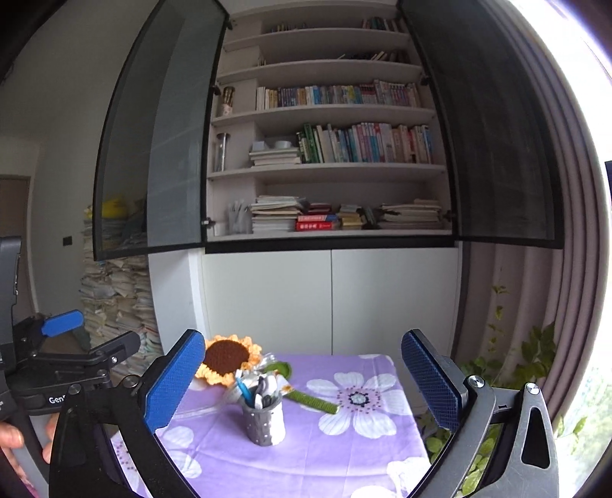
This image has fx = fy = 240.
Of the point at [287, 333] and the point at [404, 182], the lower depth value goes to the point at [287, 333].
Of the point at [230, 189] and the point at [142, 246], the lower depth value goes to the point at [142, 246].
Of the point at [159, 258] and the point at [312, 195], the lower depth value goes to the point at [159, 258].
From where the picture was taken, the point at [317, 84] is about 96.9 centimeters away.
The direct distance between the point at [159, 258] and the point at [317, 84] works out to 113.3 centimeters.
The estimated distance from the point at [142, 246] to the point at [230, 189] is 48.8 centimeters.
